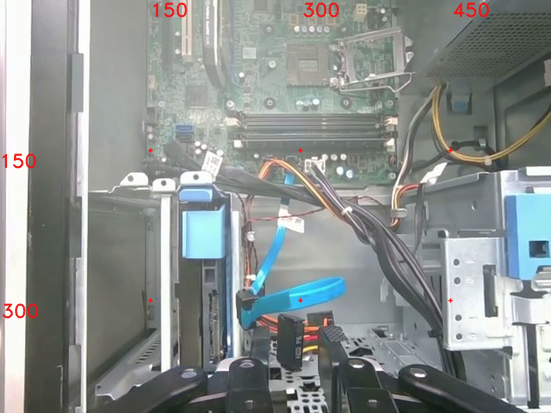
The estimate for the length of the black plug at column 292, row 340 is 0.026 m.
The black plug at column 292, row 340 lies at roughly 0.162 m from the camera.
